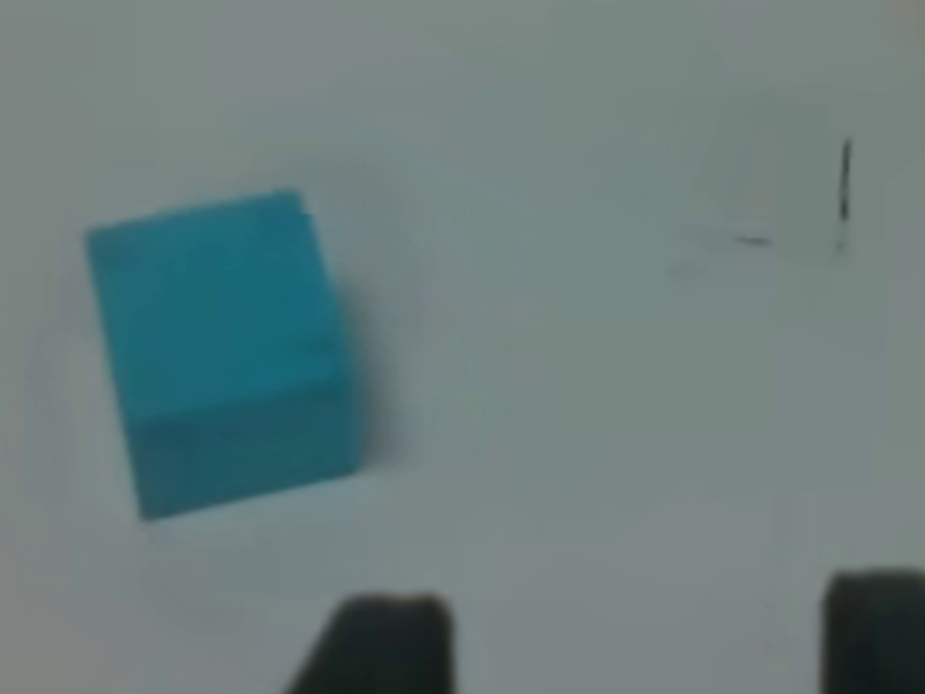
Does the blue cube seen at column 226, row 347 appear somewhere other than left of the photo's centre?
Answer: no
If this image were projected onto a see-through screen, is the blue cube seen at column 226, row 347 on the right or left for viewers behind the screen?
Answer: right
